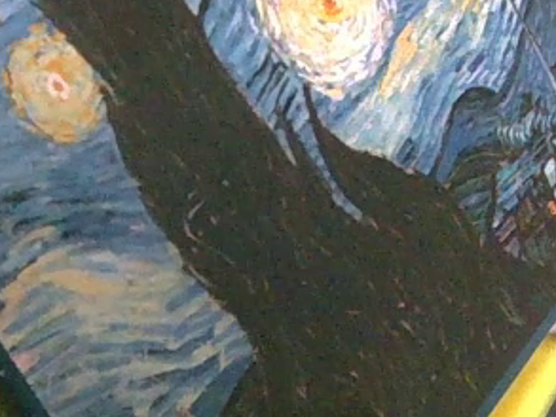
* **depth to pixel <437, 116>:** 11 centimeters
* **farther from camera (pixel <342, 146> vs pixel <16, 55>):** pixel <342, 146>
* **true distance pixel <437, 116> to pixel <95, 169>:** 5 centimeters
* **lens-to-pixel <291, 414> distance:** 9 centimeters
